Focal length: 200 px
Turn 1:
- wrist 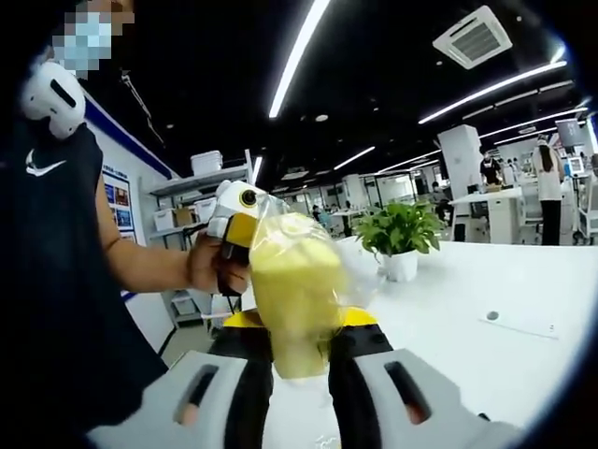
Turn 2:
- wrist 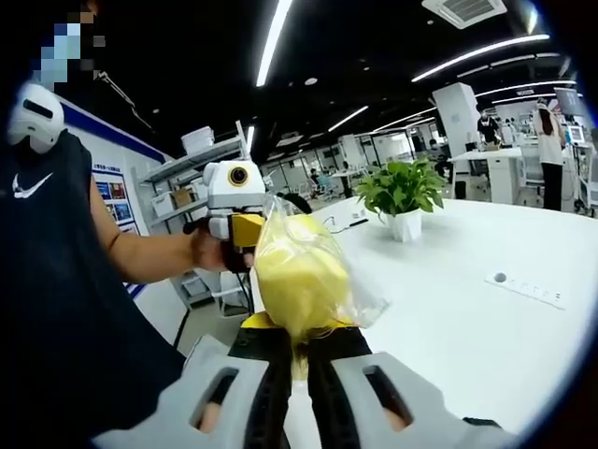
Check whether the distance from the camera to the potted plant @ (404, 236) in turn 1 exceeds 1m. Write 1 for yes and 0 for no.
0
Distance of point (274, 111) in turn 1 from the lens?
Approximately 2.67m.
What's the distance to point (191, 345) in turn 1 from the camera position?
Approximately 1.61m.
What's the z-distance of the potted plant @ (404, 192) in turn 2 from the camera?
Approximately 0.63m.
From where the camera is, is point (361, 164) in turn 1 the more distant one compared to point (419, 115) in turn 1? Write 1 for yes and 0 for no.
1
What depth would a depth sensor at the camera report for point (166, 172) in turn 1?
Approximately 3.01m.
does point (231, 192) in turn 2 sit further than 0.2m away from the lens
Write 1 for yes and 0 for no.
1
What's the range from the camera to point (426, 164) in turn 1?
Approximately 4.82m.
